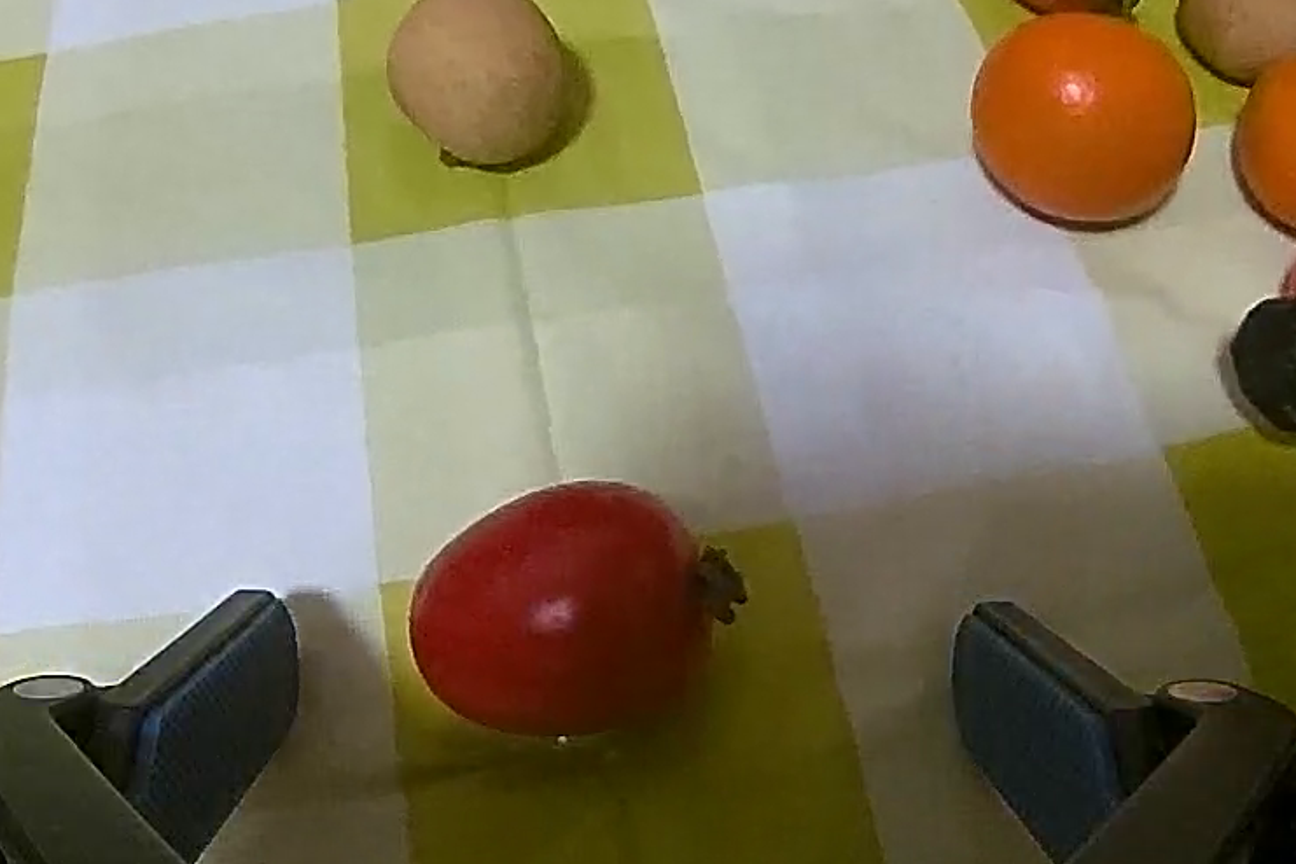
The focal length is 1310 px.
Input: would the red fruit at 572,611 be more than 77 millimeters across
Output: No
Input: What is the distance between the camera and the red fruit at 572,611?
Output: Approximately 0.143 meters.
